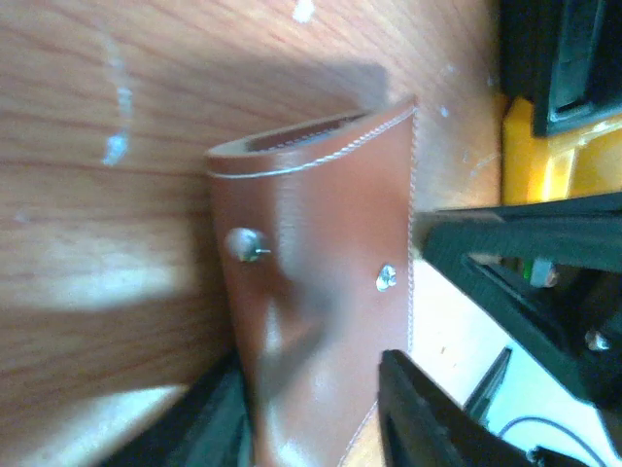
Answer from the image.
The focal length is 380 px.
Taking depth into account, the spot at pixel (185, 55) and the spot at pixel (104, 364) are 57 millimeters apart.
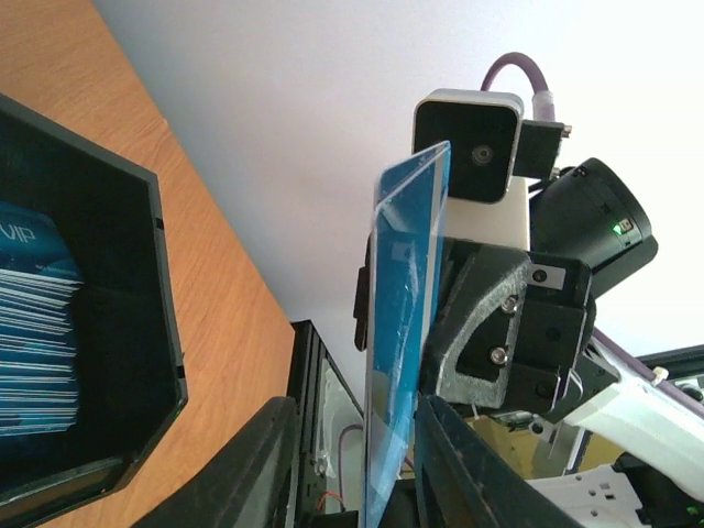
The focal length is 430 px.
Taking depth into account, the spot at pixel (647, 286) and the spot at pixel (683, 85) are 306 millimeters apart.
